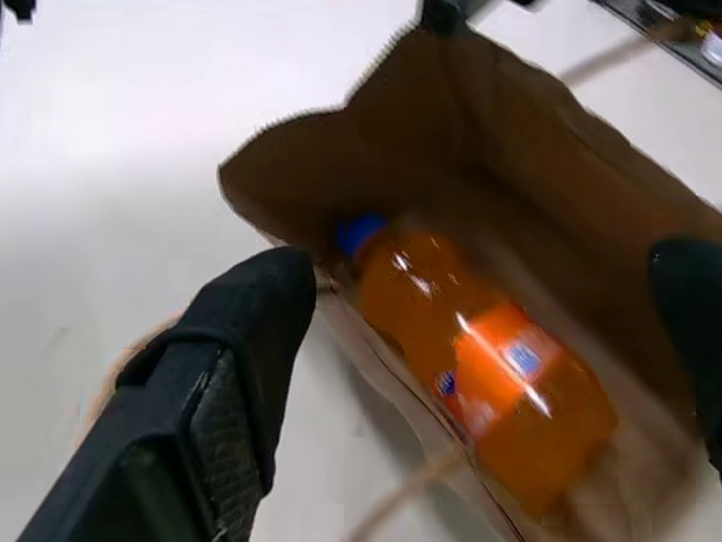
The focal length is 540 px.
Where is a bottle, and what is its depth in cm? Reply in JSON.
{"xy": [519, 395], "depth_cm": 21.9}
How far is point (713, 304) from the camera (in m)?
0.082
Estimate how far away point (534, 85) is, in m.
0.253
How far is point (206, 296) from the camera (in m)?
0.076
